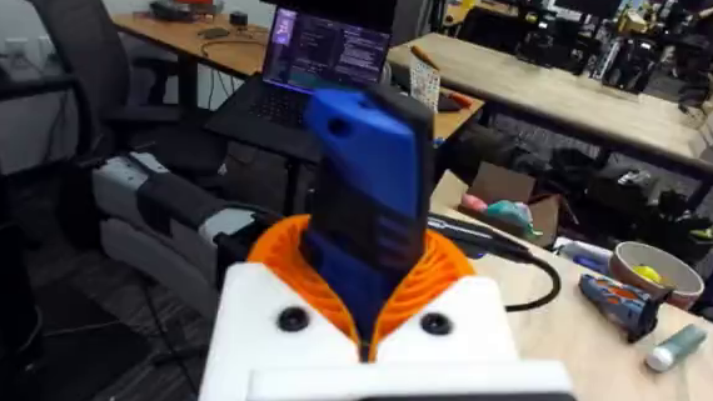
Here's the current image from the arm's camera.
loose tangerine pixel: not in the image
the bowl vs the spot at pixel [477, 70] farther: the spot at pixel [477, 70]
